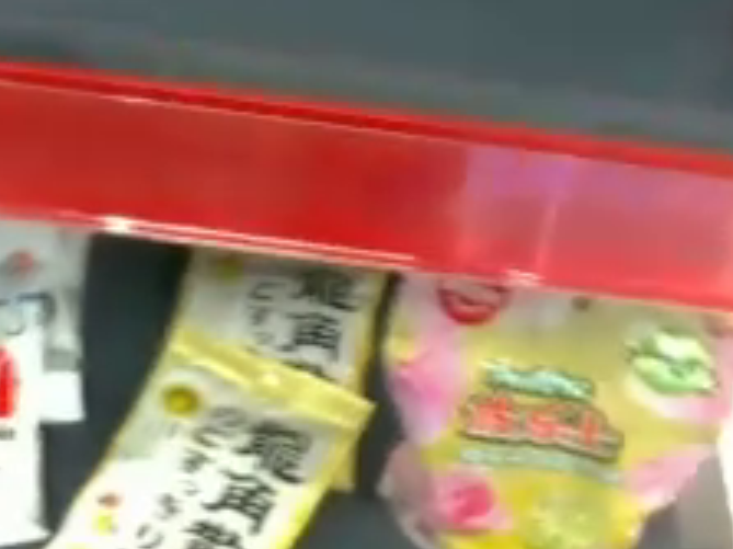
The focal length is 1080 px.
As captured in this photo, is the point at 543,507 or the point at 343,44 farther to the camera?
the point at 543,507

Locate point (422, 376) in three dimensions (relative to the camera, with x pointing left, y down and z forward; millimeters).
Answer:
(-30, 53, 556)

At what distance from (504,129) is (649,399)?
1.001ft

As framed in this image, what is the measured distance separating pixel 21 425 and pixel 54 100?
42.1cm

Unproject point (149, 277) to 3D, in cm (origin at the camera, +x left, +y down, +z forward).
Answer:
(14.7, 0.3, 73.4)

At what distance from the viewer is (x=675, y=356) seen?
0.535 metres

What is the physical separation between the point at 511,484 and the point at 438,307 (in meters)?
0.118

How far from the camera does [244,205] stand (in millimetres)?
275

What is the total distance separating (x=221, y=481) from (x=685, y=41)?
0.427 metres

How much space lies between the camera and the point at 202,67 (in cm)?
26.7

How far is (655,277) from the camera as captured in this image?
0.287 meters

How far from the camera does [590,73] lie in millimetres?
277

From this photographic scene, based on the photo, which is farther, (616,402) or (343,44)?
(616,402)

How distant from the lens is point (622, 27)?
290 millimetres

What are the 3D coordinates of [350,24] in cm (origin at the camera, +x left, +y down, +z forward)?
(0.4, -6.2, 28.0)

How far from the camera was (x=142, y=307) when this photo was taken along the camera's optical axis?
72.0cm

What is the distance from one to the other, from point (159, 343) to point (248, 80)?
463 millimetres

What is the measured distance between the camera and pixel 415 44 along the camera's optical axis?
278 mm

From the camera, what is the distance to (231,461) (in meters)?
0.647

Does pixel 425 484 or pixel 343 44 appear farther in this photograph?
pixel 425 484

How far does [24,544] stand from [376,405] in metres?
0.234
